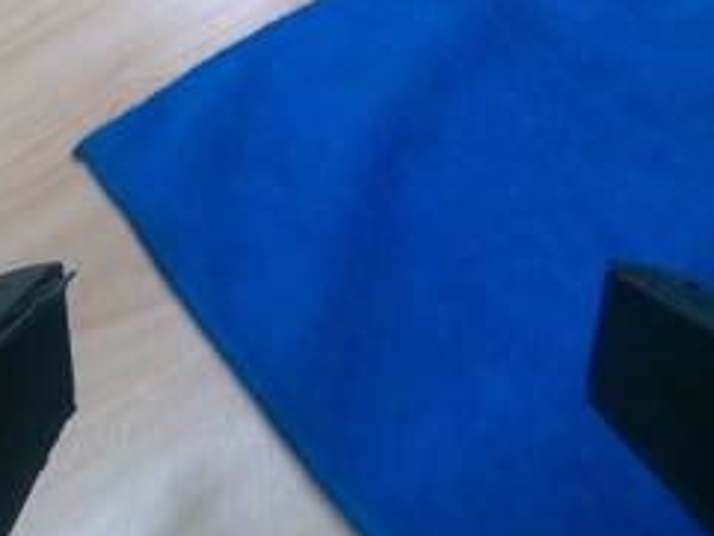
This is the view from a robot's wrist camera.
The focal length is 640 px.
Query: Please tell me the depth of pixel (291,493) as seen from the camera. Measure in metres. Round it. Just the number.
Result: 0.16
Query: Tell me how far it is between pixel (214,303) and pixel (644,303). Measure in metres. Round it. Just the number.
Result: 0.11
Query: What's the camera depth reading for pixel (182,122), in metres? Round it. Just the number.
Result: 0.20
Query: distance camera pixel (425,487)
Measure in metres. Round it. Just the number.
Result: 0.16
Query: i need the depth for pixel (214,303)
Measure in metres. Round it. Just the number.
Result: 0.17
